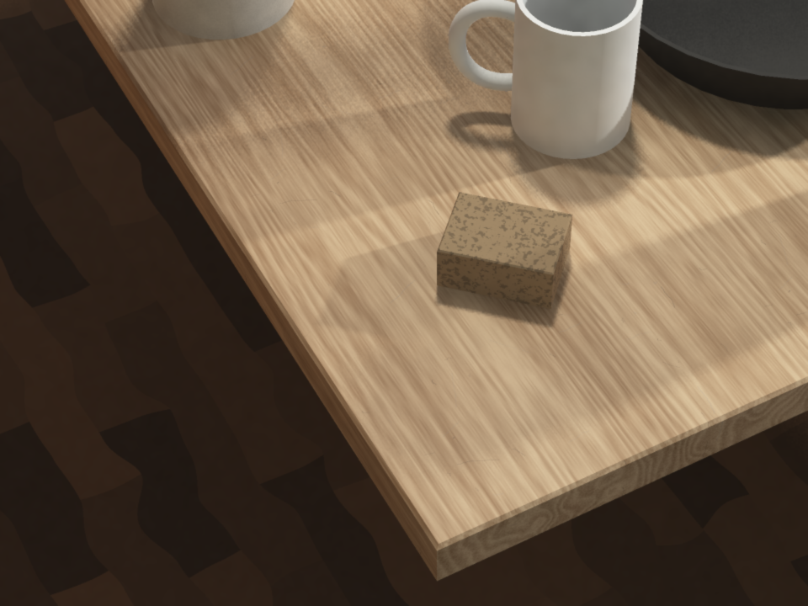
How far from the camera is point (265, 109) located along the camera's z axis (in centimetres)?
111.3

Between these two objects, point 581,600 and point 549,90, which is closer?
point 549,90

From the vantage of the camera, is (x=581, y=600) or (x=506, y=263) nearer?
(x=506, y=263)

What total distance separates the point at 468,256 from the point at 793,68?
0.838 feet

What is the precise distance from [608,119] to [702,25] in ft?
0.401

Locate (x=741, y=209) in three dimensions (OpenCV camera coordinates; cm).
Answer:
(18.4, -5.1, 105.7)

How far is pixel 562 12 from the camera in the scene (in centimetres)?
108.7

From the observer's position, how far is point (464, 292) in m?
1.020

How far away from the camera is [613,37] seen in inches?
40.26

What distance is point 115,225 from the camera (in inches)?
82.06

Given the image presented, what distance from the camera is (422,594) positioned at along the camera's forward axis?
5.826ft

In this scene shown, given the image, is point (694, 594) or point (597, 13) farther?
point (694, 594)

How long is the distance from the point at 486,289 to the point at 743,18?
26.6 cm

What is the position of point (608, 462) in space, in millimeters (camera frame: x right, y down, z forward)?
(100, 78, 947)

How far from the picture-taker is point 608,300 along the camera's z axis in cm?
101.6

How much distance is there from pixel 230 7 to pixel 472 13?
16.2 centimetres

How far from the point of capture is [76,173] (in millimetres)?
2137
